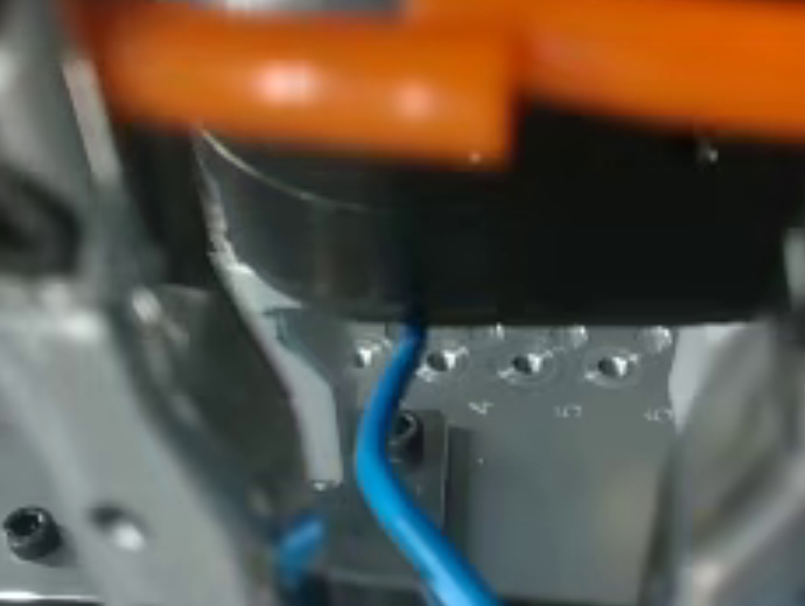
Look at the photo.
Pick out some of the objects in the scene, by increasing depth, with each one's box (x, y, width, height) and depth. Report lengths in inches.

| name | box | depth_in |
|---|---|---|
| black screw | [4, 508, 59, 52] | 8.5 |
| black screw | [388, 410, 36, 56] | 8.9 |

